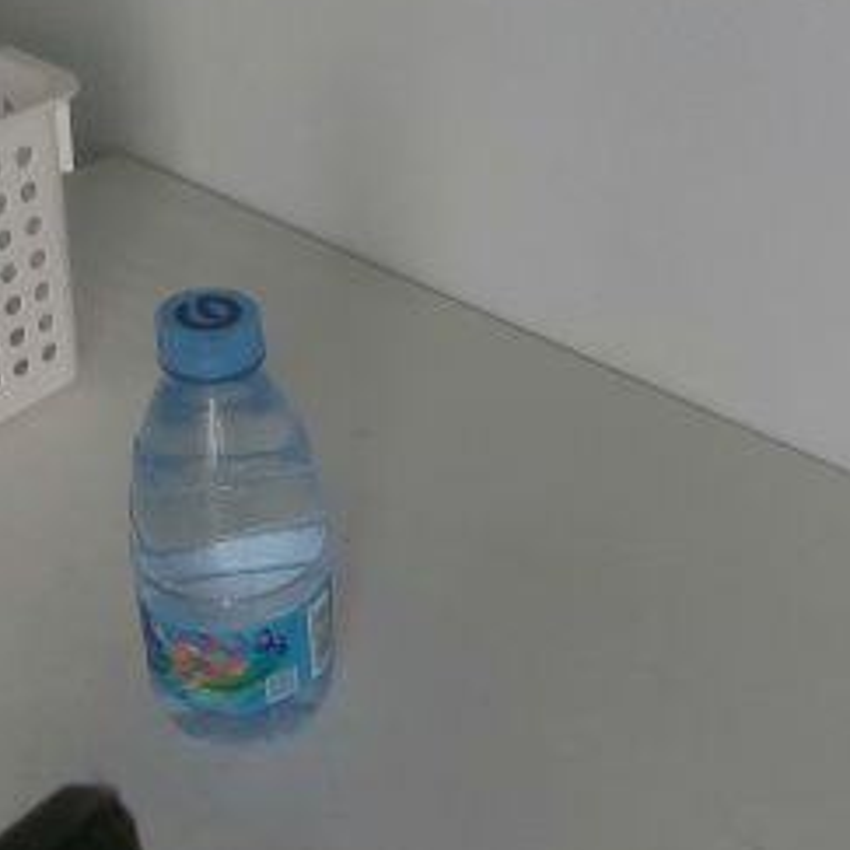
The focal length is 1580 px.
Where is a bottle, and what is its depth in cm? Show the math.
Location: (232, 505)
Opposite edges: (131, 515), (327, 515)
Size in pixels = 327 − 131 = 196 px
Real size ≈ 6.3 cm
Depth = focal length × real size / size in pixels = 1580 × 6.3 / 196 = 50.8 cm
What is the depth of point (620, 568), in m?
0.645
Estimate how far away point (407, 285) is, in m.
0.808
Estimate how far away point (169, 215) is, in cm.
85.1
